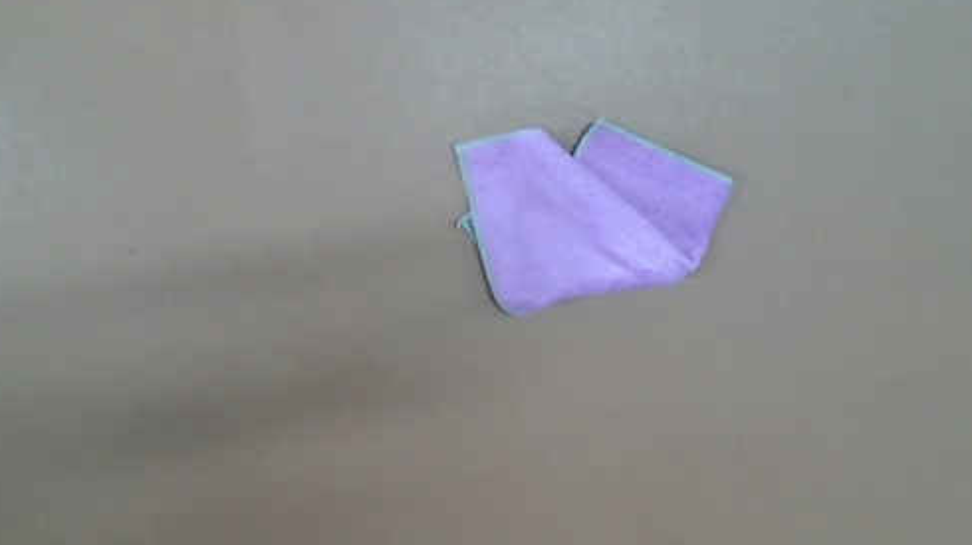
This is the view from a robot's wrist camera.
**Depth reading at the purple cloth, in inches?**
22.1 inches

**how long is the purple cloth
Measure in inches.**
7.8 inches

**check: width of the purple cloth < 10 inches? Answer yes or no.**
Yes

